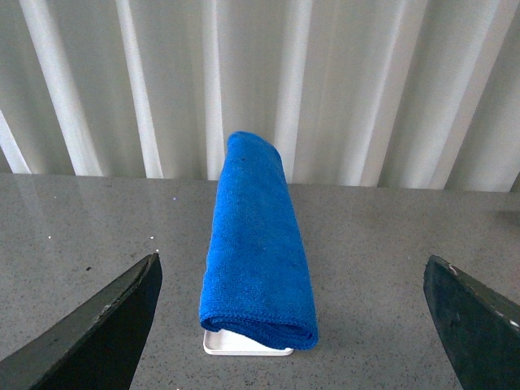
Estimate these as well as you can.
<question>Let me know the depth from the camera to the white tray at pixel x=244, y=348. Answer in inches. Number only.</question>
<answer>14.8</answer>
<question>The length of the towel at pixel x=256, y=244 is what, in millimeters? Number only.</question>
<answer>307</answer>
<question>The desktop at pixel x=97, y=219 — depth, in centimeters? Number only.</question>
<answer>58.5</answer>
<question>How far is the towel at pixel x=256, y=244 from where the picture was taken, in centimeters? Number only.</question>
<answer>33.1</answer>
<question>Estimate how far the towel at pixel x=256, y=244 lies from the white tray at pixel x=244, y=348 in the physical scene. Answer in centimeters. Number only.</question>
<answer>13.6</answer>
